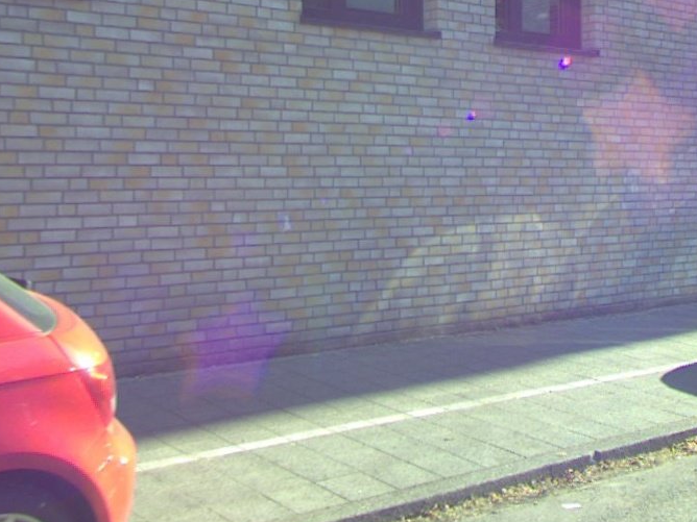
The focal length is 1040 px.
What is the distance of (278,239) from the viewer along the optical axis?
7.71 metres

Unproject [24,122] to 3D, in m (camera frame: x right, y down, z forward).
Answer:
(-2.02, -0.83, 6.43)

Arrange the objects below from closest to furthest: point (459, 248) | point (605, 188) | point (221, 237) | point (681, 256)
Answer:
point (221, 237)
point (459, 248)
point (605, 188)
point (681, 256)

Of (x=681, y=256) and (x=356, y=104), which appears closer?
(x=356, y=104)

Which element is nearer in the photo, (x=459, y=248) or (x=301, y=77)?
(x=301, y=77)

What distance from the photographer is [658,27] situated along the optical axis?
10.4 metres

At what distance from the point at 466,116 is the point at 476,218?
0.86 m

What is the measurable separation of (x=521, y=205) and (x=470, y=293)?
97 cm

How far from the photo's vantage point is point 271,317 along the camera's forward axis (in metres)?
7.72

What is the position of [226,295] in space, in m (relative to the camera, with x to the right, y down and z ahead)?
(-0.87, 0.23, 7.46)

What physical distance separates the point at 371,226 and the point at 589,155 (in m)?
2.73

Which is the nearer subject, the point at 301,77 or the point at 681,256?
the point at 301,77

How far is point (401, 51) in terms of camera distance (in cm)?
829

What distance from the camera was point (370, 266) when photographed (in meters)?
8.28

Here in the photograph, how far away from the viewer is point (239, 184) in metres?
7.46

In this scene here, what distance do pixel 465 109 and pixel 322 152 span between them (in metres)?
1.60

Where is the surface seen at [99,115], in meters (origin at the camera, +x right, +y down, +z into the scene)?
(-1.63, -0.92, 6.76)

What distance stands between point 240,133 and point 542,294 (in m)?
3.54

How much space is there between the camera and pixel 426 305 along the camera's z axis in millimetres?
8647

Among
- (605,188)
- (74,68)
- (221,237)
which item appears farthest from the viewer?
(605,188)

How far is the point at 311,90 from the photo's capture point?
25.7 ft

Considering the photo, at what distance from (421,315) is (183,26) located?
3074 millimetres

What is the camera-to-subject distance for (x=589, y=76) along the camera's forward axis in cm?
979
